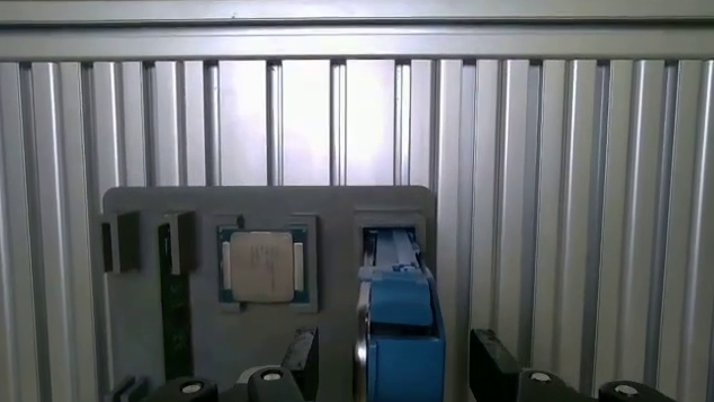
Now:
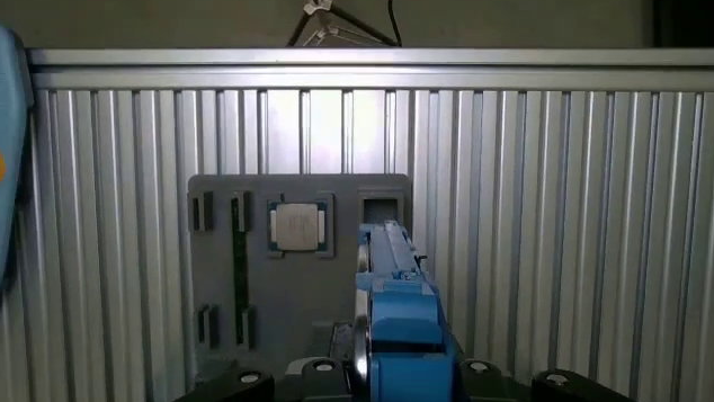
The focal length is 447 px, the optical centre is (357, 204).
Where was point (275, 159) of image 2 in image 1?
[231, 166]
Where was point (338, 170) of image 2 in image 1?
[325, 181]
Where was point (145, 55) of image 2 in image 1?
[37, 11]
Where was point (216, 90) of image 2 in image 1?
[144, 62]
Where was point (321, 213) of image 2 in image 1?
[298, 246]
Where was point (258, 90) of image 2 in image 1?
[205, 62]
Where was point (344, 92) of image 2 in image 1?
[333, 64]
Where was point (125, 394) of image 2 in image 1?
out of view
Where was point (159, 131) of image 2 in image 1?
[62, 124]
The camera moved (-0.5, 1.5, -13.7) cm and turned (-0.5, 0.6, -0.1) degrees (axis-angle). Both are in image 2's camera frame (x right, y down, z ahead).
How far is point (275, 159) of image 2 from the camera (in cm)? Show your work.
Same point in image 1: (231, 166)
Lens distortion: small
With the camera's turn undone = (231, 166) rotated by (0.5, -0.6, 0.1) degrees = (226, 162)
Disparity in x = 226 - 275 = -49 px
Pixels from centre = 226 - 357 = -131 px
Depth = (focal length * move right - pixels from centre * move ahead) / disparity = (447 * (-0.5) - (-131) * (-13.7)) / (-49) = (-223.5 - 1794.7) / (-49) = -2018.2 / (-49) = 41.2 cm
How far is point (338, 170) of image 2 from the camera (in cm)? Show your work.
Same point in image 1: (325, 181)
Lens distortion: small
With the camera's turn undone = (325, 181) rotated by (0.5, -0.6, 0.1) degrees = (320, 177)
Disparity in x = 320 - 338 = -18 px
Pixels from centre = 320 - 357 = -37 px
Depth = (focal length * move right - pixels from centre * move ahead) / disparity = (447 * (-0.5) - (-37) * (-13.7)) / (-18) = (-223.5 - 506.9) / (-18) = -730.4 / (-18) = 40.6 cm
